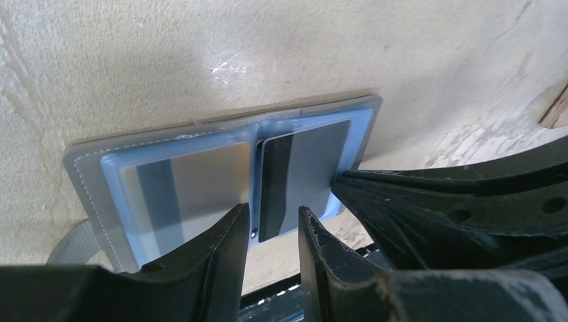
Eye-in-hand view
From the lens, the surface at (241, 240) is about 4.8 inches away.
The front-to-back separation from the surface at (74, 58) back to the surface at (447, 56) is 3.7 inches.
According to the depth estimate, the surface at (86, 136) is 4.3 inches from the camera.
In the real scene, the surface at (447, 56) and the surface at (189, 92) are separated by 6.5 inches, point to point.
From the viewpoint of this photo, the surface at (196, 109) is 4.9 inches away.
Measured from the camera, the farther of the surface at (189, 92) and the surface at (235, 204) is the surface at (235, 204).
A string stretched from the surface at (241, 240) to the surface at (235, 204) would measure 1.4 inches.
